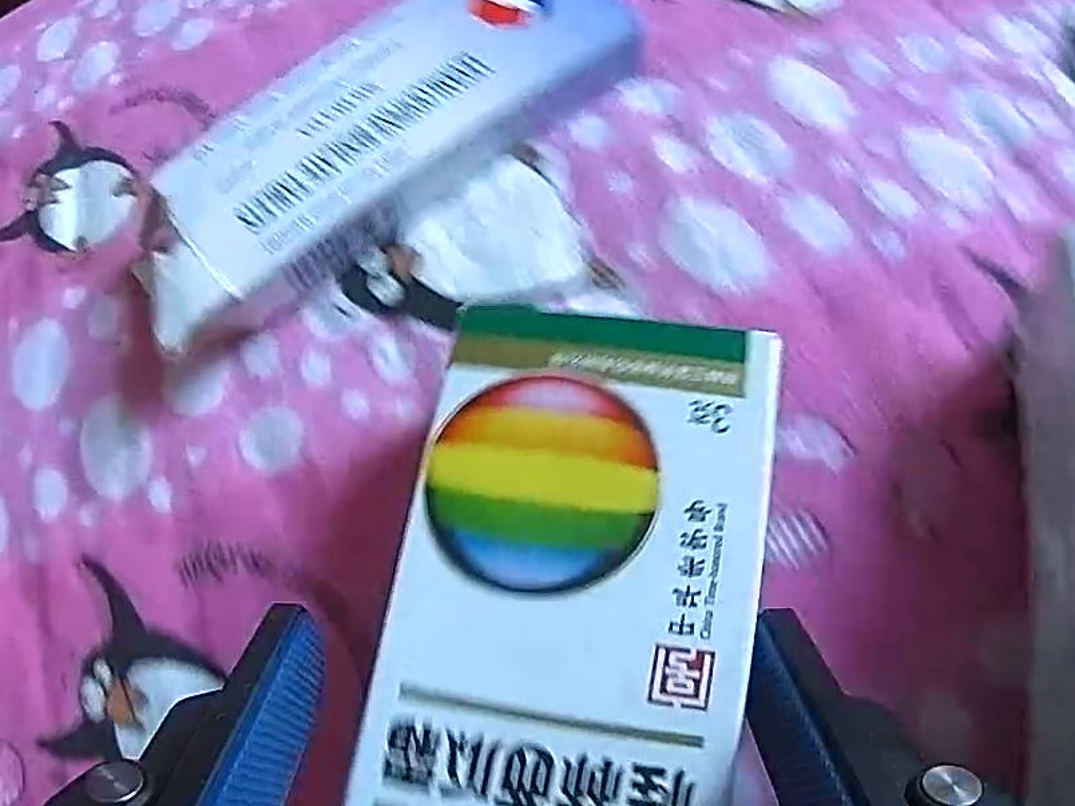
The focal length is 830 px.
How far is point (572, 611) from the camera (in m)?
0.106
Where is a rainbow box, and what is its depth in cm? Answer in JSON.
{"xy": [555, 663], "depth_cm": 10.4}
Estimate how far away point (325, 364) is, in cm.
16.1
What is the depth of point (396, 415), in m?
0.154
